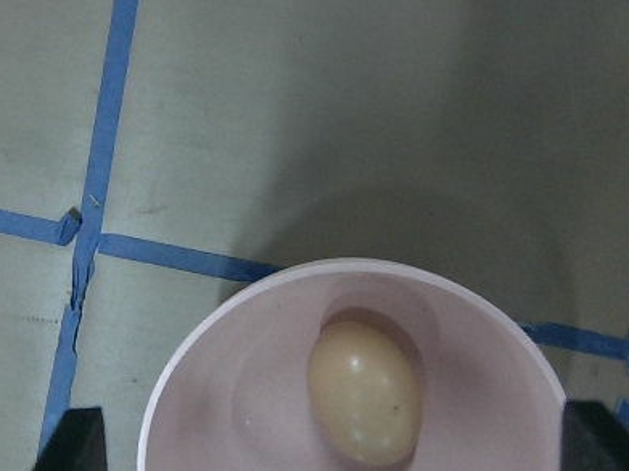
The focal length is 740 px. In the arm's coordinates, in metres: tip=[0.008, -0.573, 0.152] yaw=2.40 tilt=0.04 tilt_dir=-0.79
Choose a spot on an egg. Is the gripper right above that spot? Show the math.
Egg: pixel (362, 393)
Where the gripper would land: (313, 253)
Gap right in the image ≈ 0.018 m
Gap up in the image ≈ -0.045 m
Image right, in the arm's axes = (cos(yaw), sin(yaw)) = (cos(2.40), sin(2.40)) = (-0.737, 0.675)
Image up, in the arm's axes = (-sin(yaw), cos(yaw)) = (-0.675, -0.737)
Move = gap right * image right + gap up * image up = 0.018 * (-0.737, 0.675) + (-0.045) * (-0.675, -0.737) = (0.017, 0.045) m
Target = tip + move = (0.008, -0.573) + (0.017, 0.045) = (0.025, -0.528) m
Distance to move = sqrt(0.017^2 + 0.045^2) = 0.048 m
Lined up (within 0.02 m)? 0.048 >= 0.02, so no
